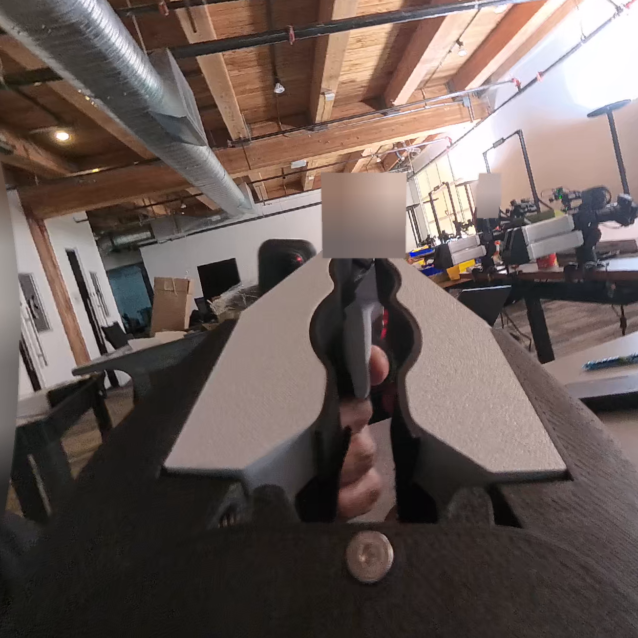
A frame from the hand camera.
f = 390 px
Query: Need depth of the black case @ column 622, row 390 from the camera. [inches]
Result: 18.4
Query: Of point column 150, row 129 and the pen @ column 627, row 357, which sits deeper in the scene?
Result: point column 150, row 129
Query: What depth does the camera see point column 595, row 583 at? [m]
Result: 0.047
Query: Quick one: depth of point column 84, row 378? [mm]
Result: 2199
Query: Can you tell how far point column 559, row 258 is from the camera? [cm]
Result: 158.1
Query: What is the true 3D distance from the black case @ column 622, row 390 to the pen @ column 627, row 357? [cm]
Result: 15.1
